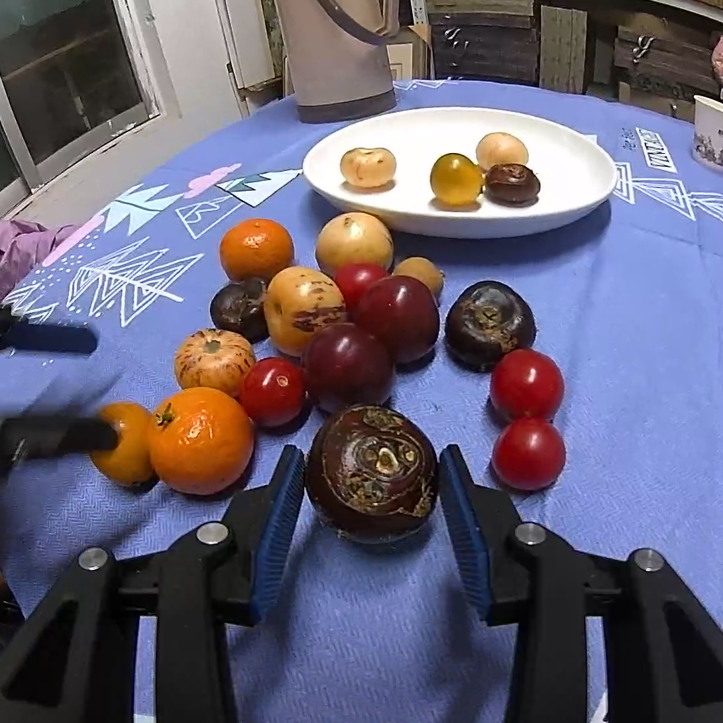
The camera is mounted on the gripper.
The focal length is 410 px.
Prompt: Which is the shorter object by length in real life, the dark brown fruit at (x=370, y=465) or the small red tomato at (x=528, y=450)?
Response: The small red tomato.

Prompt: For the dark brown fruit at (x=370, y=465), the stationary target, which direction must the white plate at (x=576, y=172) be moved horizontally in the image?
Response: Left.

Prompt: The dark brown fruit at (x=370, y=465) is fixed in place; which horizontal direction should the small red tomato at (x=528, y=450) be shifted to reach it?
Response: Left.

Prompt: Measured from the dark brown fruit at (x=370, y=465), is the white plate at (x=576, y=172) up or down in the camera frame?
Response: Up.

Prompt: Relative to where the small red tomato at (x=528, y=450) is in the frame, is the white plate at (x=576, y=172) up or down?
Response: Up.

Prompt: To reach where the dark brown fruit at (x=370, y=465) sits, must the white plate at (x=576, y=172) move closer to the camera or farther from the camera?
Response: Closer.

